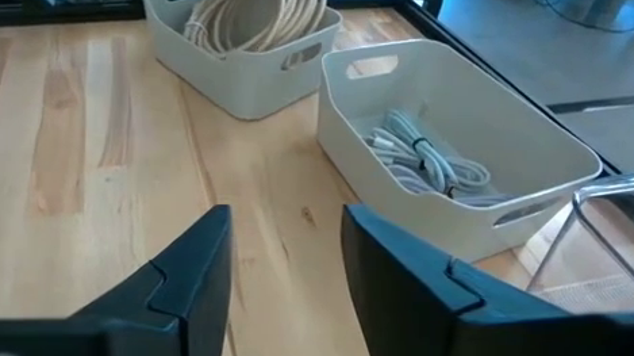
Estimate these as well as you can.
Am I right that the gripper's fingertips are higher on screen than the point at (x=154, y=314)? Yes.
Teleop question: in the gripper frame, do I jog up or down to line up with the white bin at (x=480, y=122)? To aim directly at the white bin at (x=480, y=122), the end effector must shift, in its own frame, down.
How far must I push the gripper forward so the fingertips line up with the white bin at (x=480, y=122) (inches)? Projected onto the approach axis, the distance from the fingertips to the white bin at (x=480, y=122) comes to 11.1 inches.
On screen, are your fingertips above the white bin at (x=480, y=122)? No.
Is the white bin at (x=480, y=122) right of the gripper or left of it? The white bin at (x=480, y=122) is positioned to the gripper's right.
